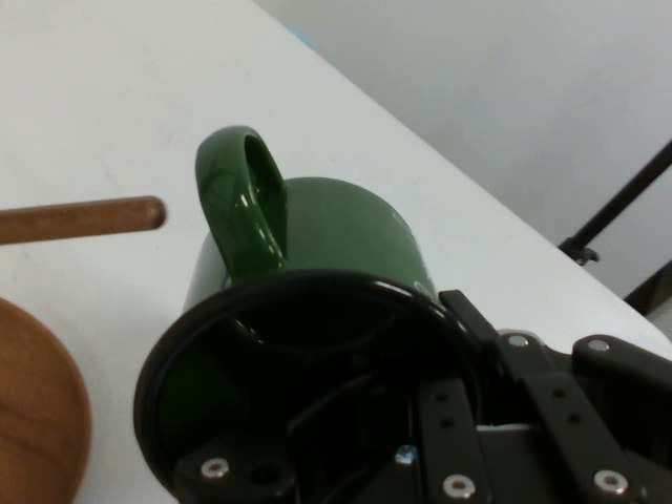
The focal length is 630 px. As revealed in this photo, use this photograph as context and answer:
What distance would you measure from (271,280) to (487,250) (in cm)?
42.8

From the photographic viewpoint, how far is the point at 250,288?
0.13m

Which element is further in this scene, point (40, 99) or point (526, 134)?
point (526, 134)

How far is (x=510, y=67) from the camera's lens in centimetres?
88.1

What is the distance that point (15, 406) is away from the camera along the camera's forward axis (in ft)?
0.88

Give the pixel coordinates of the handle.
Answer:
[244, 200]

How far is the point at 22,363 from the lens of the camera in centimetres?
28.2

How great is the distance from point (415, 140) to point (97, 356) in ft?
1.26

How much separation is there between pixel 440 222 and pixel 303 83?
181 mm

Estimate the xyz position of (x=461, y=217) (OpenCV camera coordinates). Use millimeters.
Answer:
(109, -29, 553)

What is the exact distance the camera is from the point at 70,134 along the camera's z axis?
1.336 feet

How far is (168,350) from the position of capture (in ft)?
0.45

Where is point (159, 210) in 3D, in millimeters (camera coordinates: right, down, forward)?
(-47, -11, 169)

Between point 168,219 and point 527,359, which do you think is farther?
point 168,219

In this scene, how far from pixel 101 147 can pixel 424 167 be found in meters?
0.29

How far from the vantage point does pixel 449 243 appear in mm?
519

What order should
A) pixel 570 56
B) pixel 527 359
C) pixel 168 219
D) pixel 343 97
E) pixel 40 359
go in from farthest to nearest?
pixel 570 56, pixel 343 97, pixel 168 219, pixel 40 359, pixel 527 359

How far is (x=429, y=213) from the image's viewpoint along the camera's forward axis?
0.53 meters
